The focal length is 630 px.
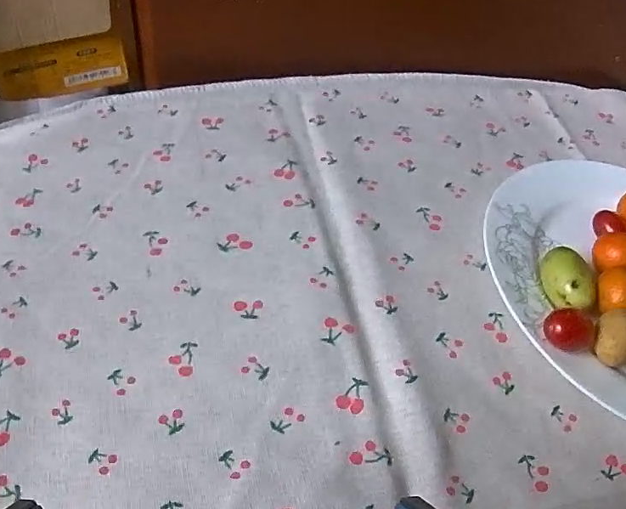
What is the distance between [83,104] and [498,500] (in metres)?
0.350

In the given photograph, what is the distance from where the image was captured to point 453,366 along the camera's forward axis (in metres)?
0.284

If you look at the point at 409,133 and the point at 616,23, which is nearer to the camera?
the point at 409,133

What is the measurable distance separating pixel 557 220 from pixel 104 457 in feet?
0.919

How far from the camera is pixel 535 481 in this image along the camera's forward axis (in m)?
0.247

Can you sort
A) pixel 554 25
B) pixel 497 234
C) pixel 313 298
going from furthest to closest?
pixel 554 25
pixel 497 234
pixel 313 298

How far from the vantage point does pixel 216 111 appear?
1.344 ft

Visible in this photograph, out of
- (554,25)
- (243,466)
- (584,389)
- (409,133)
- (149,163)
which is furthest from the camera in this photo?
(554,25)

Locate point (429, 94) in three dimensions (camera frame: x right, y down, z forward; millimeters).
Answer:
(85, -116, 445)

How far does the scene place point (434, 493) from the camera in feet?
0.782

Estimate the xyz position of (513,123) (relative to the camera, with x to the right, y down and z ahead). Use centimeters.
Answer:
(14.5, -9.7, 43.6)

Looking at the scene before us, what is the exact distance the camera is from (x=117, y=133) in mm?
391

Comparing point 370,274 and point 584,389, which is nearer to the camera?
point 584,389

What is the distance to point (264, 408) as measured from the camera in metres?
0.262

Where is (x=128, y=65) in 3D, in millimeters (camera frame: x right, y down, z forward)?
(-127, -139, 428)

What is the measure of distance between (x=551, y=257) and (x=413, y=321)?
0.081 metres

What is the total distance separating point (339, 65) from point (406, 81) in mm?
50

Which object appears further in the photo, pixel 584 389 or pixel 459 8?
pixel 459 8

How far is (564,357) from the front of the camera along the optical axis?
277mm

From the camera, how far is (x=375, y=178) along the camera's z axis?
37.3cm

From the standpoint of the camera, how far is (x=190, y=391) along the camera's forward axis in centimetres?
26.4

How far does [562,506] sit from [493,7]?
344 mm

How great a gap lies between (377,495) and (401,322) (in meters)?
0.090
